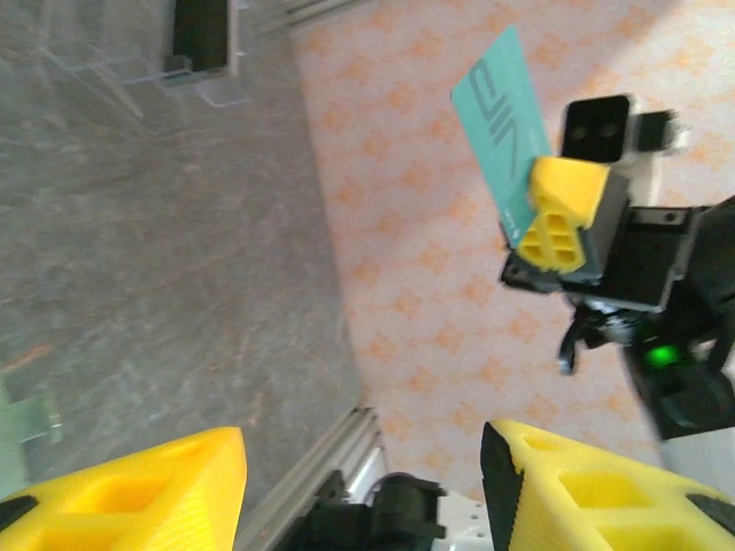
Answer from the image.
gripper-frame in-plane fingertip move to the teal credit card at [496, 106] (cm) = 5 right, then 5 up
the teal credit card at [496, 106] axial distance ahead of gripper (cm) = 13
